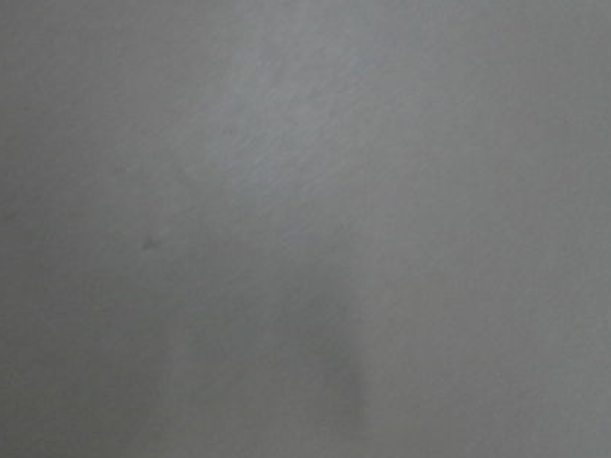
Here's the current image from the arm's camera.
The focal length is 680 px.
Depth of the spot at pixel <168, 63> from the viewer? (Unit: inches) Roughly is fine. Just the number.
8
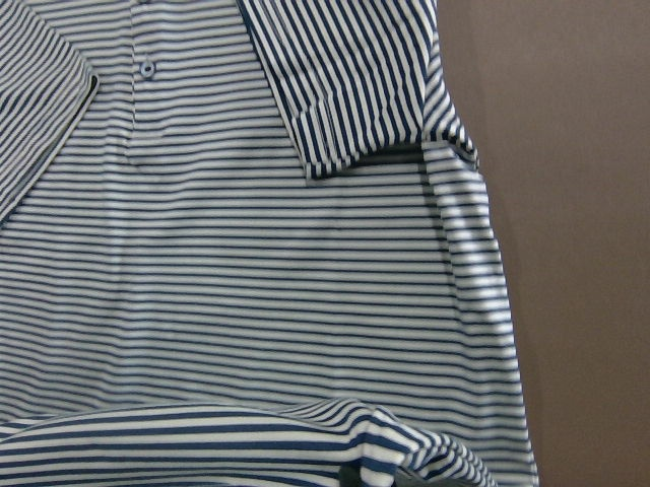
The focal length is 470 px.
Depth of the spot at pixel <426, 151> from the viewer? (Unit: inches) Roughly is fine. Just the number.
10
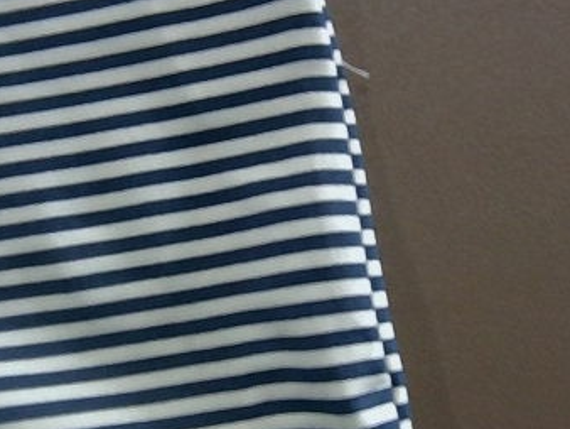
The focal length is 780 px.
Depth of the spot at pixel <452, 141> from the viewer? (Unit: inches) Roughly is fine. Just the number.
6
